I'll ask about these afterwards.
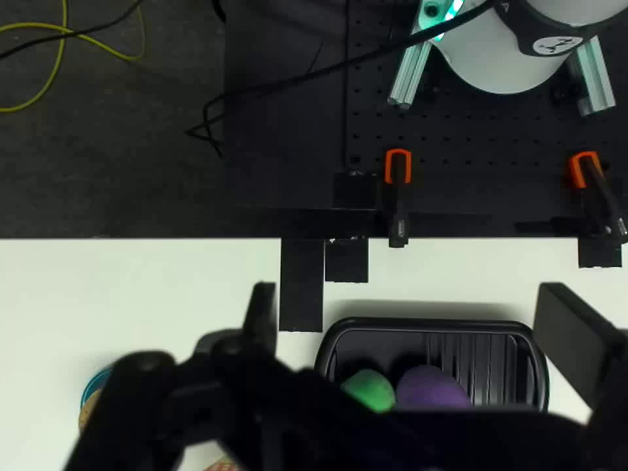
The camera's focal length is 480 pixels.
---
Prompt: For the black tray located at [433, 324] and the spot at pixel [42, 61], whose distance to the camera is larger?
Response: the spot at pixel [42, 61]

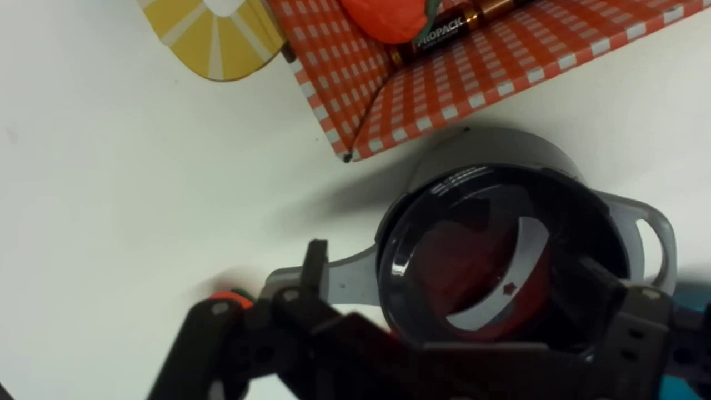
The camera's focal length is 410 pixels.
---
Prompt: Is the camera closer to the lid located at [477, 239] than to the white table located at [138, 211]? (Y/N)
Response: Y

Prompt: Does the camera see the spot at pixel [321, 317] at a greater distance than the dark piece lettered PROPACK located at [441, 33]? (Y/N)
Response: N

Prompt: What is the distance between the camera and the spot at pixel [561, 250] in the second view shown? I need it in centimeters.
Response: approx. 14.8 centimeters

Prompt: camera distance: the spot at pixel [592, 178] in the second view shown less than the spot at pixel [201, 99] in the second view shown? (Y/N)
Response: Y

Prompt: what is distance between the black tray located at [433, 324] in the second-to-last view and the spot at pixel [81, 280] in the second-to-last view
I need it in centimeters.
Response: approx. 40.4 centimeters

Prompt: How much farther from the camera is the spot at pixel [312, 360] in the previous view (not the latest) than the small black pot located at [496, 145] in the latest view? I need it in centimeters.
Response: 36.1 centimeters

